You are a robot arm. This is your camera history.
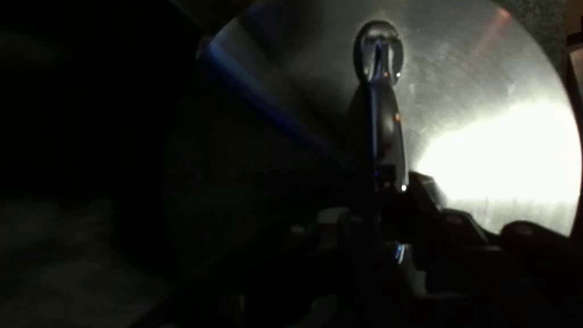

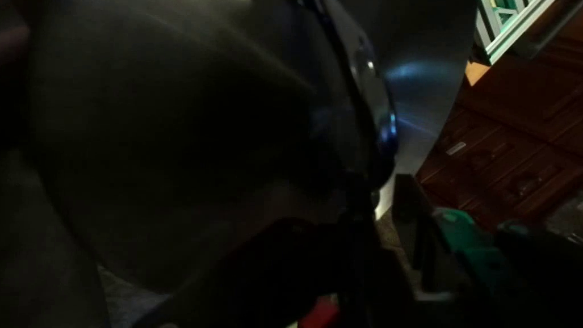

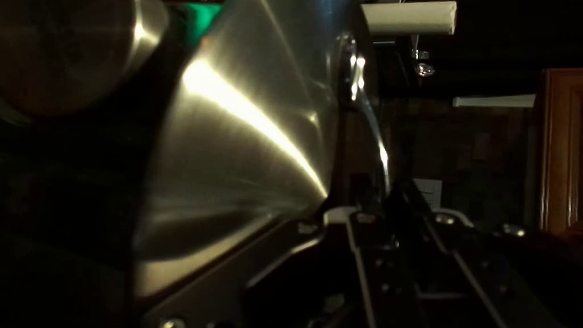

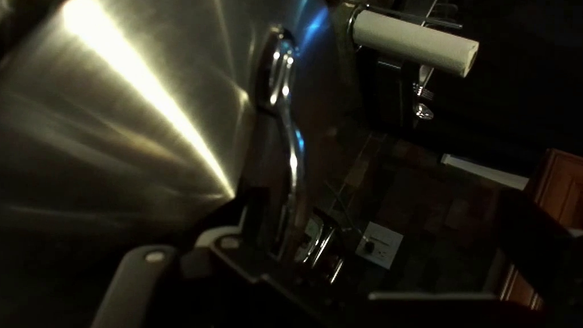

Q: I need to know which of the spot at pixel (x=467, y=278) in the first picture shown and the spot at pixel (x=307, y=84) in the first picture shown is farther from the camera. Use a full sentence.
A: The spot at pixel (x=307, y=84) in the first picture shown is farther.
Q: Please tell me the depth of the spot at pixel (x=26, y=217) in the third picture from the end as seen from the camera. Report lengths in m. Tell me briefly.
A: I'd estimate 0.428 meters.
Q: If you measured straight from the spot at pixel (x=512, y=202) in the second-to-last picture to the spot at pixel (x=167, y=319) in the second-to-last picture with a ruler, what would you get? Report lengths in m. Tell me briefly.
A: approx 1.350 meters
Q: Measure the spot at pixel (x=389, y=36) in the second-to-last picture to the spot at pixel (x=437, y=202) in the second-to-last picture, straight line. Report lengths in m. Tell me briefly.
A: roughly 0.564 meters
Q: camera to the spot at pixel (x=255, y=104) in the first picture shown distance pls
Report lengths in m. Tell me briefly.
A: 0.169 meters, roughly.
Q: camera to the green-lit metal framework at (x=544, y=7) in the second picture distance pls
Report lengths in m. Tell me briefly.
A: Close to 0.607 meters.
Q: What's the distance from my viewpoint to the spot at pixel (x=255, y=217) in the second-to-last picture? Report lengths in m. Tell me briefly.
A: It's about 0.128 meters away.
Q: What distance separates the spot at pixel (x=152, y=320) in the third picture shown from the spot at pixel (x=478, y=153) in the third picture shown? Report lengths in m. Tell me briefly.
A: Around 1.398 meters, point to point.
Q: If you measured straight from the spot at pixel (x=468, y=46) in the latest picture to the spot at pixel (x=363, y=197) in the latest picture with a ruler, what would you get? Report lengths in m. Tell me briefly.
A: About 0.582 meters apart.
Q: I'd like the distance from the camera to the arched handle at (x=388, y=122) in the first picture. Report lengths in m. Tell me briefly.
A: Depth: 0.154 meters.
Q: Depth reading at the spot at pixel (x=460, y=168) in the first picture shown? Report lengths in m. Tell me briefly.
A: It's 0.173 meters away.
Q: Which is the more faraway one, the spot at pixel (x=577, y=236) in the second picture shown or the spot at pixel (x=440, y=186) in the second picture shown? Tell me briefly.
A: the spot at pixel (x=440, y=186) in the second picture shown
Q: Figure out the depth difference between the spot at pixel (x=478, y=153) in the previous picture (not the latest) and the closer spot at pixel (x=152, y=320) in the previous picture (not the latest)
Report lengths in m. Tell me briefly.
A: Just about 1.245 meters.
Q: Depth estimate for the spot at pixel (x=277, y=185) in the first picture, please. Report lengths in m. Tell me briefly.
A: Roughly 0.173 meters from the viewpoint.
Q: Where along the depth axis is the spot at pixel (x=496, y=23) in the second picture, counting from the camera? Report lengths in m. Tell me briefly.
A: It's about 0.579 meters away.
